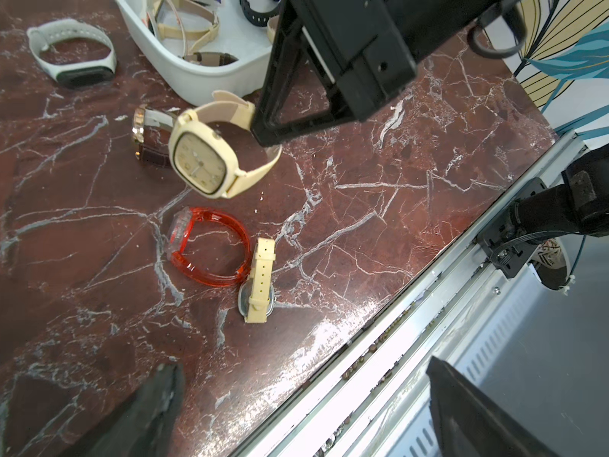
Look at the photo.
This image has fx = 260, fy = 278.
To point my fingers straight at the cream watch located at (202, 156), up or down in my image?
up
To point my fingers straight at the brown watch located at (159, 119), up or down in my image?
up
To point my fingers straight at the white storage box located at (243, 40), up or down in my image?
up
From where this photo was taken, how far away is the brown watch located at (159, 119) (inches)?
roughly 10.0 inches
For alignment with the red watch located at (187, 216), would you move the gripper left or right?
left
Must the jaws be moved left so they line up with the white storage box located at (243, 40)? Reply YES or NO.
YES
